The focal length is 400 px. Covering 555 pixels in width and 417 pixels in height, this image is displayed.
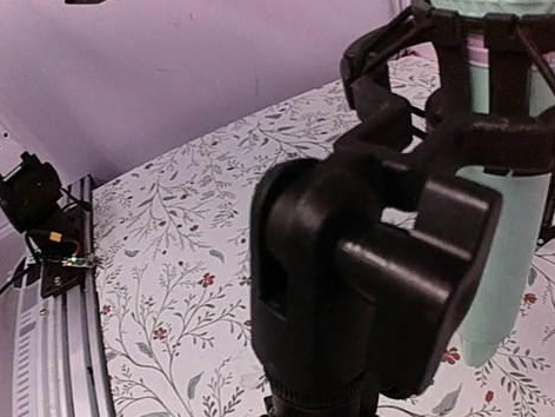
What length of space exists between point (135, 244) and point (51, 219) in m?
0.131

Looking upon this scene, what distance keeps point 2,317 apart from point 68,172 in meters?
0.333

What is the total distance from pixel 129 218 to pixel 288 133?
0.909 ft

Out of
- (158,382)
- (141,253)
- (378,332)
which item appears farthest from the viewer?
(141,253)

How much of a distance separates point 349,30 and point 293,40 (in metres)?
0.133

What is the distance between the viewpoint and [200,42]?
2.286ft

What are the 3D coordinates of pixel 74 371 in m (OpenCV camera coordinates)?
(-0.217, 0.167, 0.362)

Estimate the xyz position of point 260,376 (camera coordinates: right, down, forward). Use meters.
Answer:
(-0.016, 0.139, 0.314)

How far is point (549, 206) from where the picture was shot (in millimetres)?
292

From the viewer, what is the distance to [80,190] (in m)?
0.685

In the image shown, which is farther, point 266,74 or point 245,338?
point 266,74

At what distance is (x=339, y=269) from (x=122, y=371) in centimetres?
36.9

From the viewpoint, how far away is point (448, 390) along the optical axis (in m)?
0.258

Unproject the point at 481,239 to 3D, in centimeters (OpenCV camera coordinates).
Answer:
(2.7, 0.4, 4.9)

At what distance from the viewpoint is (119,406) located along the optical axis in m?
0.319

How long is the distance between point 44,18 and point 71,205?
32.8cm

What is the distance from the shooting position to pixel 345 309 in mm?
59

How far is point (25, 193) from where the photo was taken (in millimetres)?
447

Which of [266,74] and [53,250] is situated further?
[266,74]

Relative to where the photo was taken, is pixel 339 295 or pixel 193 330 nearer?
pixel 339 295

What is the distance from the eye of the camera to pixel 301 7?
0.731 m

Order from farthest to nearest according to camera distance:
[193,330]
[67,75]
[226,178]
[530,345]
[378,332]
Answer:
[67,75] → [226,178] → [193,330] → [530,345] → [378,332]

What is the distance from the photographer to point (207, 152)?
0.651m
